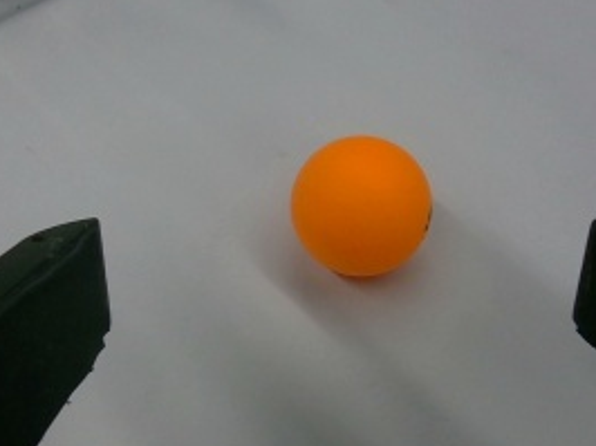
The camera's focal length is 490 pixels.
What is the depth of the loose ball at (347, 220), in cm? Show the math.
Real span ≈ 3.8 cm
Edges: (312, 256), (411, 156)
Span in the image = √((411 - 312)² + (256 - 156)²) = 141 px
Distance = focal length · real span / span in the image = 490 · 3.8 / 141 = 13.2 cm
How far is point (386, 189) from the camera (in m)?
0.123
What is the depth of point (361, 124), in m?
0.179
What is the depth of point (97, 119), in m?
0.181
